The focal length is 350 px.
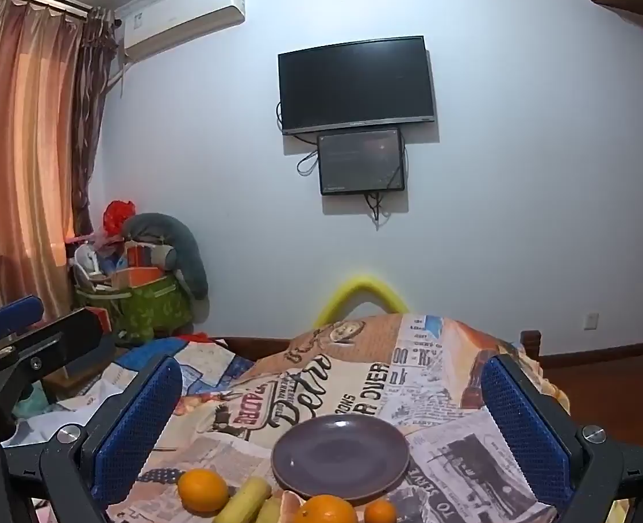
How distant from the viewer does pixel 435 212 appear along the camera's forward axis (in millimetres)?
1611

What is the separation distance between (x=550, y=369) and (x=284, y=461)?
68.55 inches

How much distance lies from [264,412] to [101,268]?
1628 mm

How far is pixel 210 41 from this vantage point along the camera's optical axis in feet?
5.650

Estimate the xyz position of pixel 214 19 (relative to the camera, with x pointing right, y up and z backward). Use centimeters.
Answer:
(-61.7, 136.8, -161.7)

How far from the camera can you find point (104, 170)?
80.52 inches

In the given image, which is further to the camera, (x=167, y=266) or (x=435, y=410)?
(x=167, y=266)

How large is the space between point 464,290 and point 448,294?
80 millimetres

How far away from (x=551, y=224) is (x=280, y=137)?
4.705ft

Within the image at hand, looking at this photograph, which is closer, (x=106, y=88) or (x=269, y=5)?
(x=269, y=5)

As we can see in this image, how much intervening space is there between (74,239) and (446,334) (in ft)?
6.680

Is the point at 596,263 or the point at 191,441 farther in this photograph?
the point at 596,263

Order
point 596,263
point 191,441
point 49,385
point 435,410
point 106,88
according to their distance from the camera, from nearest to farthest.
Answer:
point 191,441 → point 435,410 → point 49,385 → point 596,263 → point 106,88

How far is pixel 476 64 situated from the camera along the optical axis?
1.420 meters

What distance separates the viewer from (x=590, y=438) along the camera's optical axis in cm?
6.0

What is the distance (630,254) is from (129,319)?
2.663 meters

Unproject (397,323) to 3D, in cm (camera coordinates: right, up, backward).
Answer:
(19.9, -16.1, -90.7)

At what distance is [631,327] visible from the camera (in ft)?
4.696

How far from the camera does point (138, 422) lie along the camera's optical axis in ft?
0.264

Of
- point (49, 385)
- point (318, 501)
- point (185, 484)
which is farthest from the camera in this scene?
point (49, 385)

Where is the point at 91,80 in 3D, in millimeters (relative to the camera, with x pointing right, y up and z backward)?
(-1510, 1171, -1742)

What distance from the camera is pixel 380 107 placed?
59.45 inches

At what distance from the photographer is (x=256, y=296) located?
75.23 inches
